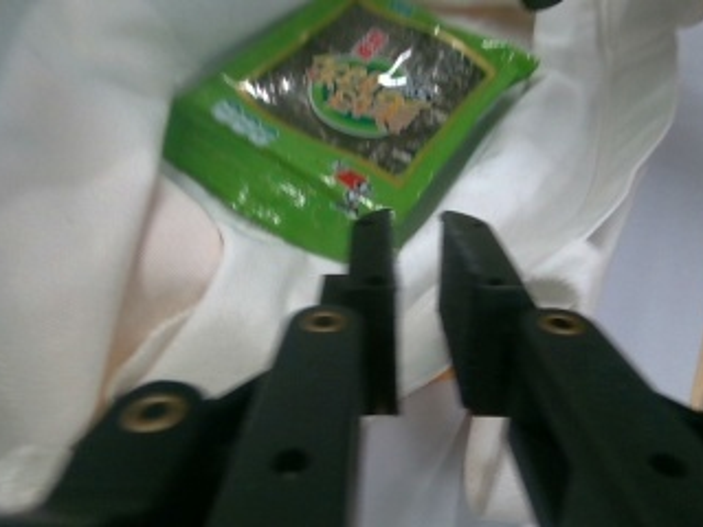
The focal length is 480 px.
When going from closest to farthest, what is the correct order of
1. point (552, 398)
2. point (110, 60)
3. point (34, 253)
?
point (552, 398) < point (34, 253) < point (110, 60)

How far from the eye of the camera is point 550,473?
2.46 inches

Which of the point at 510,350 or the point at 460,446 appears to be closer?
the point at 510,350

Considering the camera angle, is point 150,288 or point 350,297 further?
point 150,288

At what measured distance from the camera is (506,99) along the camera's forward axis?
233 millimetres

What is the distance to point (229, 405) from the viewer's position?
66 millimetres

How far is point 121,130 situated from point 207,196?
0.059 meters

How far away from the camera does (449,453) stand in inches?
6.72

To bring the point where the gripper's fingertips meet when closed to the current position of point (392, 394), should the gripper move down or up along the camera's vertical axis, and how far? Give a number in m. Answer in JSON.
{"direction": "down", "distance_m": 0.028}

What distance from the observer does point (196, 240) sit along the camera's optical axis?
149 millimetres

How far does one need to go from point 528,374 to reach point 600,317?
6.41 inches

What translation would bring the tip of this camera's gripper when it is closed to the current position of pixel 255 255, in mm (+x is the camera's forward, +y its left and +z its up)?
(46, 42, -2)

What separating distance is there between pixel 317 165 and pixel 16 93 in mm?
97

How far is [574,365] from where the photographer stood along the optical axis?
6.2 cm

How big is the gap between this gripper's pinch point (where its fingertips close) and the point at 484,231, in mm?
19

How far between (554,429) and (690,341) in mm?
196

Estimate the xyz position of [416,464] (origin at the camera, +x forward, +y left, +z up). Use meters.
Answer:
(0.168, -0.023, -0.071)

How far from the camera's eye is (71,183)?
0.131 m

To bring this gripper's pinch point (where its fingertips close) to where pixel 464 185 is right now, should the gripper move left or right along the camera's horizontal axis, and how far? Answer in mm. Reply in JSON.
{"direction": "right", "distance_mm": 30}

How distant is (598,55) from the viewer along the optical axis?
0.721 feet

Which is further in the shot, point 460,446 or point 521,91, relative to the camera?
point 521,91

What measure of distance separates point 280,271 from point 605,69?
18.2cm

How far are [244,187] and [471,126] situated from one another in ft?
0.339

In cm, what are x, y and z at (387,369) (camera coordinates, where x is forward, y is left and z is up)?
(8.5, -0.7, -1.9)

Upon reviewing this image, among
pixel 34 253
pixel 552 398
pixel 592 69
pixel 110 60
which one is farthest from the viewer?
pixel 592 69

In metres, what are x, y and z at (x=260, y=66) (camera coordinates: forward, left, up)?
(0.215, 0.040, 0.088)

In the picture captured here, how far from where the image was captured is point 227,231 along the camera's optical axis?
15.4 cm
